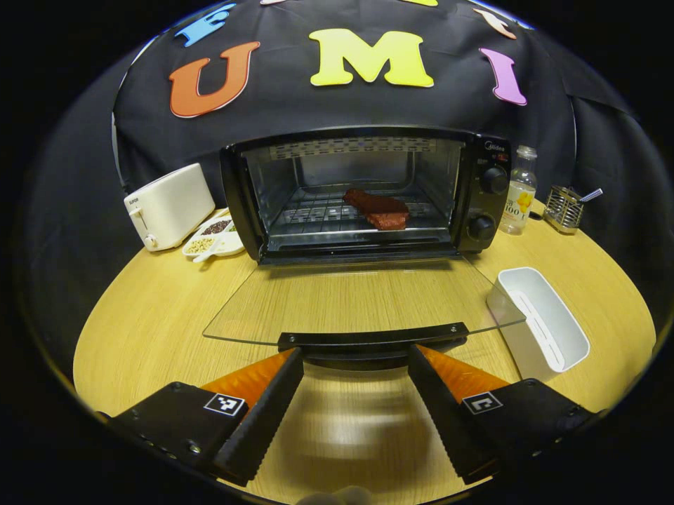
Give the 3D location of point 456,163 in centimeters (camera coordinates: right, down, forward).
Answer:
(12.9, -11.4, 20.4)

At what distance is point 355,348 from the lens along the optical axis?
143mm

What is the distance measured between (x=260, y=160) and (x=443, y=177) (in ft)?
0.769

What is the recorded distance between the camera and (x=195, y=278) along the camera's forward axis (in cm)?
30.7

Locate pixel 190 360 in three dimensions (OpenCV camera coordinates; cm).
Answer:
(-16.6, 13.2, 18.0)

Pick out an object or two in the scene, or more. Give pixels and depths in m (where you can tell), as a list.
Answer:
- divided dish [214, 238]: 0.369 m
- mesh holder [564, 208]
- toaster [169, 205]: 0.352 m
- bottle [518, 191]: 0.267 m
- white bin [546, 326]

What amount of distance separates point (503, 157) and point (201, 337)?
41.2 cm

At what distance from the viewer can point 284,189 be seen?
35.7 centimetres

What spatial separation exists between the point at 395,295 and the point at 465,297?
83 millimetres

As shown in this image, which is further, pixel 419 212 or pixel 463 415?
pixel 419 212

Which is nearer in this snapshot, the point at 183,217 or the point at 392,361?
the point at 392,361

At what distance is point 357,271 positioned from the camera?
11.07 inches

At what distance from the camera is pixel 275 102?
1.412 ft

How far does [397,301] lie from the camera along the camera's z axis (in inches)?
9.07

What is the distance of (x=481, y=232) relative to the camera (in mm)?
230

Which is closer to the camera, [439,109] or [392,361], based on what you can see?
[392,361]

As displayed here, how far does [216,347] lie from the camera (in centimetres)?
19.7

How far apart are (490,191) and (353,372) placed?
0.254 meters
